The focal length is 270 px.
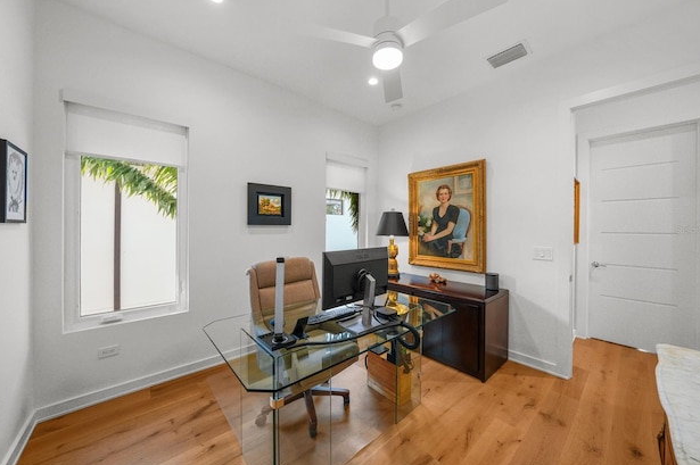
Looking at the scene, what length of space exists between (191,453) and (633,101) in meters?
4.76

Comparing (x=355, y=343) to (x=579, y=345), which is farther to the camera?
(x=579, y=345)

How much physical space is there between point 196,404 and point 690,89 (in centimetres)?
477

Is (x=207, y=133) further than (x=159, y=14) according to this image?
Yes

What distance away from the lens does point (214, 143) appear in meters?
2.63

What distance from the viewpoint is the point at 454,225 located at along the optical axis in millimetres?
3200

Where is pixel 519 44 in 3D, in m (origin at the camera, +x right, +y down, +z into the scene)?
(1.47, -1.62, 2.31)

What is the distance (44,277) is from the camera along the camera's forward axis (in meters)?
1.91

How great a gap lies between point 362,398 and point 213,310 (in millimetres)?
1599

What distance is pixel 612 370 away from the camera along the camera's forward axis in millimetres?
2534

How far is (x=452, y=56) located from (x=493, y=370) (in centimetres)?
293

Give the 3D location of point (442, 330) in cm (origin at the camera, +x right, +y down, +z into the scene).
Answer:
(92, 97, 270)

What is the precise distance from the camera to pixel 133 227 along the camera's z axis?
2.37 metres

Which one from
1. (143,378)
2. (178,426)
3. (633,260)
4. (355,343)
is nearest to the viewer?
(355,343)

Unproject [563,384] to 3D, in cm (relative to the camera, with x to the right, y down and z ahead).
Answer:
(185, 131, 234)

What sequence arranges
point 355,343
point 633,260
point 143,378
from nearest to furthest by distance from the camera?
point 355,343
point 143,378
point 633,260

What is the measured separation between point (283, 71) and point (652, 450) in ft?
13.2

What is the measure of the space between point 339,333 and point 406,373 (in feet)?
2.51

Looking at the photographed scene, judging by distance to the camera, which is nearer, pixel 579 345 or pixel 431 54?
pixel 431 54

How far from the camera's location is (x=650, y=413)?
1947mm

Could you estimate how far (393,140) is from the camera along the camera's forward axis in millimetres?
3944

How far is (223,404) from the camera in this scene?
83.5 inches

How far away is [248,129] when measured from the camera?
285cm
